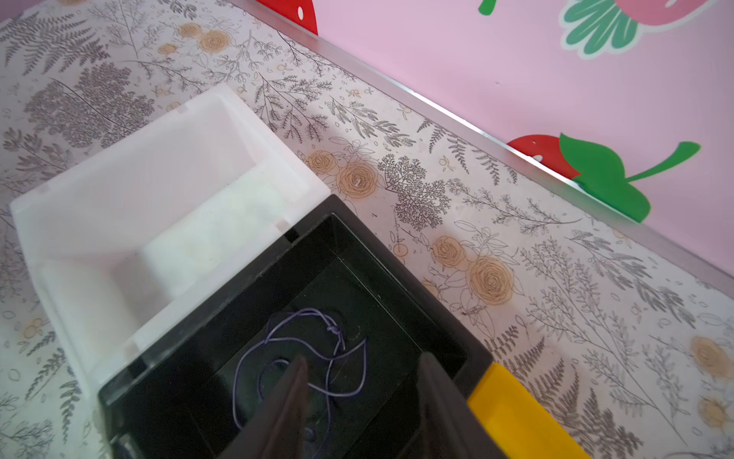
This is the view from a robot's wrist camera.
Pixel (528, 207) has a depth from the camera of 25 cm.
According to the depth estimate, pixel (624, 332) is 21 cm from the camera.
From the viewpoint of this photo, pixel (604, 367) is 20 cm away.
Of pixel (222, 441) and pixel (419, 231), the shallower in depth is pixel (222, 441).
